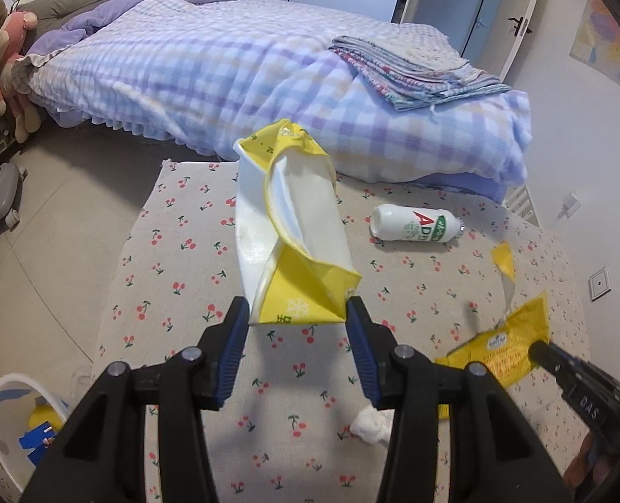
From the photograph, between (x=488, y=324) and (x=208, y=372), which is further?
(x=488, y=324)

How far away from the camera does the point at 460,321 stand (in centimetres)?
23.2

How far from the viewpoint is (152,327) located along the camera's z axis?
18.5 cm

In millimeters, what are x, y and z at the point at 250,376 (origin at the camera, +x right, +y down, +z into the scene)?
(-44, 96, 178)

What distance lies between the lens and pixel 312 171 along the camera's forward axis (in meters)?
0.133

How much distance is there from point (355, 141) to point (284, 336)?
208 millimetres

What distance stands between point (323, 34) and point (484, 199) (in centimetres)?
36.5

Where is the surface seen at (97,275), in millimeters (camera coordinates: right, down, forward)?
(-515, 67, 476)

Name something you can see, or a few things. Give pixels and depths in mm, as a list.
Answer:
- empty yellow-and-white carton (294, 227): 107 mm

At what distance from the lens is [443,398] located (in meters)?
0.065

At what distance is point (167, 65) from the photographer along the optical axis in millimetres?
310

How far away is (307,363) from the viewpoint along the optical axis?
0.191m

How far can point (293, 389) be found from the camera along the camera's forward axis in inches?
7.00

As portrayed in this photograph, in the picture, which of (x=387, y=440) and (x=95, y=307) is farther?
(x=95, y=307)

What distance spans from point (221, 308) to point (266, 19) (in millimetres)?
658

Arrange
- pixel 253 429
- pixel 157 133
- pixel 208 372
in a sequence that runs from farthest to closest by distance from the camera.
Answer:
pixel 157 133 → pixel 253 429 → pixel 208 372

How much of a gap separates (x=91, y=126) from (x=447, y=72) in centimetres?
126.7

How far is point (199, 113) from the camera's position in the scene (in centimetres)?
33.8
